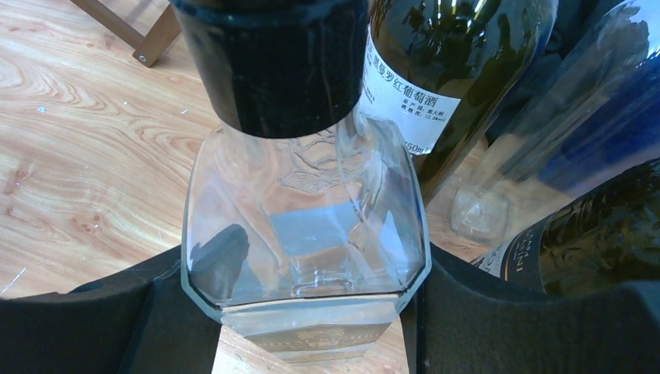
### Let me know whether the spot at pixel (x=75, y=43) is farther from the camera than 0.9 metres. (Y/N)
N

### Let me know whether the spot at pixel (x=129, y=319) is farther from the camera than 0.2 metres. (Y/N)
N

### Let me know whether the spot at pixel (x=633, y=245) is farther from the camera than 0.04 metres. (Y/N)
Y

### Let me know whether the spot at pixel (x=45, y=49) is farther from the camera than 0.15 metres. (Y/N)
Y

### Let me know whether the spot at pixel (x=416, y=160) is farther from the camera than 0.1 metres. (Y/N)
Y

